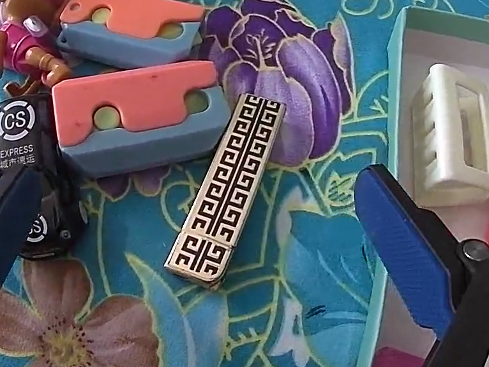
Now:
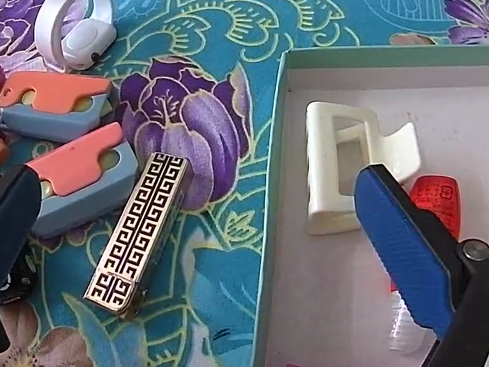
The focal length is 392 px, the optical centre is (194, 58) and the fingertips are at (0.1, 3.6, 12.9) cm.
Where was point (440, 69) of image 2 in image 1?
out of view
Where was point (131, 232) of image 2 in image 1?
[224, 186]
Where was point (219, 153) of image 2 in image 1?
[320, 106]
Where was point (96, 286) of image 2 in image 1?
[181, 252]
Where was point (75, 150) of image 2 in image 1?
[157, 80]
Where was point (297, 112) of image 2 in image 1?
[410, 74]
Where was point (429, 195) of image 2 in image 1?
out of view
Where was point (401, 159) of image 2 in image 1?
out of view
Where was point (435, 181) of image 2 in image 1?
out of view
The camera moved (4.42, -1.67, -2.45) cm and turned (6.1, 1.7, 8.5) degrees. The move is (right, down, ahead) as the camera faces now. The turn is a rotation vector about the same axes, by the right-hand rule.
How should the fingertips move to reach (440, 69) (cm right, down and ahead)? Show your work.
In image 1: out of view, so can't triangulate
Depth ~ 18.1 cm
Right of the camera ~ 13.2 cm
Down from the camera ~ 0.6 cm
Offset = (right, down, depth) - fingertips = (13.2, 0.6, 18.1) - (0.1, 3.6, 12.9) = (13.1, -3.0, 5.2) cm
Would the fingertips close on that exact spot? no
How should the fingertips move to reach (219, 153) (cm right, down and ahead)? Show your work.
In image 1: (320, 106)
Lens distortion: small
Without the rotation = (320, 106) rotated by (-6.1, -1.7, -8.5) degrees = (318, 130)
Disparity in x = 318 - 219 = 99 px
Pixels from centre = 318 - 194 = 124 px
Depth = (focal length * move right - pixels from centre * move ahead) / disparity = (392 * 4.42 - 124 * (-2.45)) / 99 = (1732.64 - (-303.8)) / 99 = 2036.44 / 99 = 20.6 cm
Right of the camera = (x - centre x) * depth / focal length = (219 - 194) * 20.6 / 392 = 1.3 cm
Down from the camera = (y - centre y) * depth / focal length = (153 - 58) * 20.6 / 392 = 5.0 cm
Offset = (right, down, depth) - fingertips = (1.3, 5.0, 20.6) - (0.1, 3.6, 12.9) = (1.2, 1.4, 7.7) cm
Would the fingertips close on that exact spot? no
